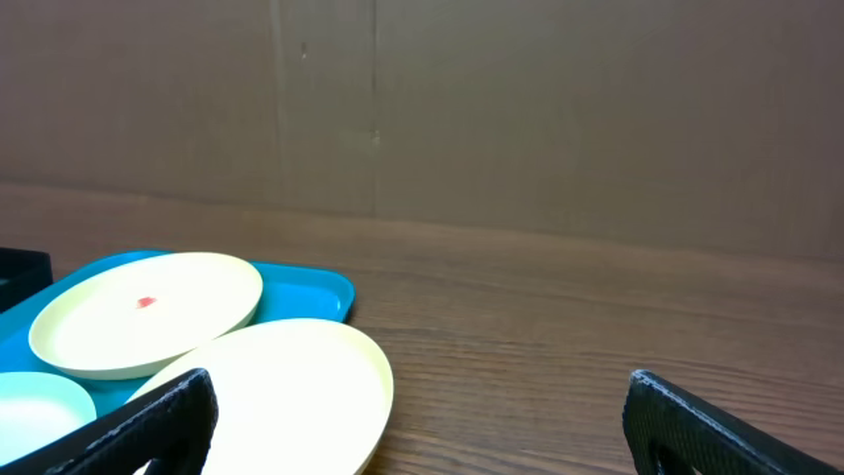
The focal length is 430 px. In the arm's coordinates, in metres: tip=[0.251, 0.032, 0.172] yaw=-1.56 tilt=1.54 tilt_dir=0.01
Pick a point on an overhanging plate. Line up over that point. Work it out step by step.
Overhanging plate: at (292, 388)
Spot straight below the gripper: below the image
Error right in the image ≈ -0.092 m
Error up in the image ≈ 0.171 m
Image right, in the arm's axes = (cos(yaw), sin(yaw)) = (cos(-1.56), sin(-1.56)) = (0.011, -1.000)
Image up, in the arm's axes = (-sin(yaw), cos(yaw)) = (1.000, 0.011)
Move = error right · image right + error up · image up = -0.092 · (0.011, -1.000) + 0.171 · (1.000, 0.011) = (0.170, 0.094) m
Target = tip + move = (0.251, 0.032) + (0.170, 0.094) = (0.421, 0.126) m
Distance to move = √(0.170² + 0.094²) = 0.194 m
Lined up before moving (within 0.02 m)? 0.194 ≥ 0.02, so no
